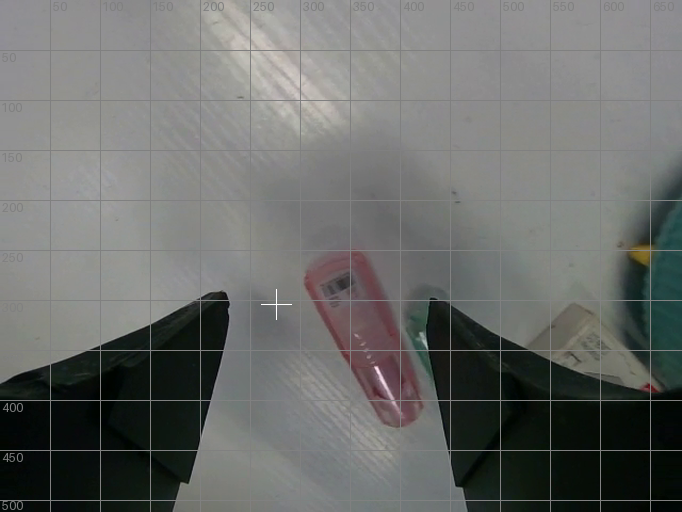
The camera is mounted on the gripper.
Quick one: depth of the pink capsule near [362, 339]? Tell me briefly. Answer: 17.2 centimeters from the camera.
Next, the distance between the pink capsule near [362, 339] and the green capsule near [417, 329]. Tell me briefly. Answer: ~2.4 centimeters
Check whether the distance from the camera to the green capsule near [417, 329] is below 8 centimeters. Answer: No.
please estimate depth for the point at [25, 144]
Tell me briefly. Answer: Estimated at 16.2 centimeters.
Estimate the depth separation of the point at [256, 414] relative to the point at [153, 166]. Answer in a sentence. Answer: I'd say 2.6 centimeters.
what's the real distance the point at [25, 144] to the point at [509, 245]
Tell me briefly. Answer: Around 20.1 centimeters.
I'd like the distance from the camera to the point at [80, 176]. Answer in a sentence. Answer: I'd estimate 16.6 centimeters.
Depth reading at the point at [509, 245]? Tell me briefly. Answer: Roughly 17.9 centimeters from the viewpoint.
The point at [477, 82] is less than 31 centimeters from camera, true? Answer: Yes.
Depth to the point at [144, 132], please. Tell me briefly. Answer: Roughly 16.3 centimeters.
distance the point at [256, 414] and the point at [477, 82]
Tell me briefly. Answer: Straight line: 17.1 centimeters.
